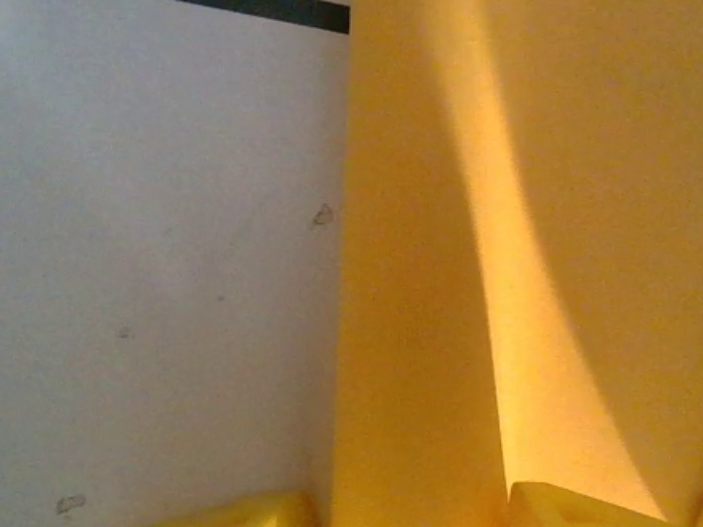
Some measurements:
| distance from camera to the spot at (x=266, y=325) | 8.5 centimetres |
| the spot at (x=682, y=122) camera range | 9.6 centimetres |
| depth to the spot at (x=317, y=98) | 8.6 centimetres |
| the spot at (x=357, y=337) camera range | 8.4 centimetres |
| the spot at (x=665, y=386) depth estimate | 9.7 centimetres |
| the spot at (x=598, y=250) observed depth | 9.3 centimetres |
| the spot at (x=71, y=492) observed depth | 8.0 centimetres |
